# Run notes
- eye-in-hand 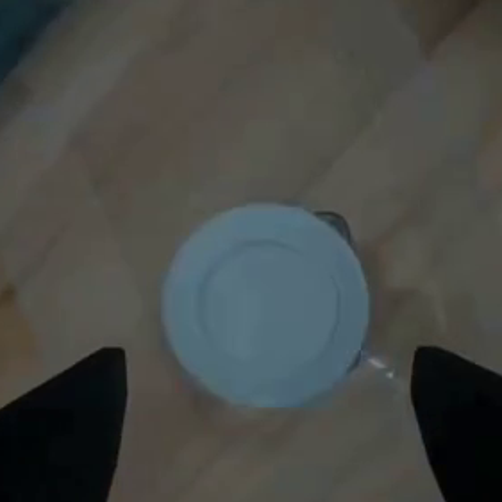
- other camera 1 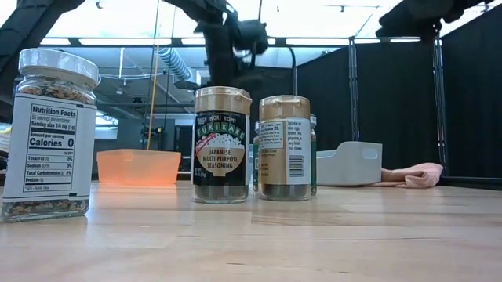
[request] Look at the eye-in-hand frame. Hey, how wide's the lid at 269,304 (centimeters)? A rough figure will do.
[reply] 4 centimeters
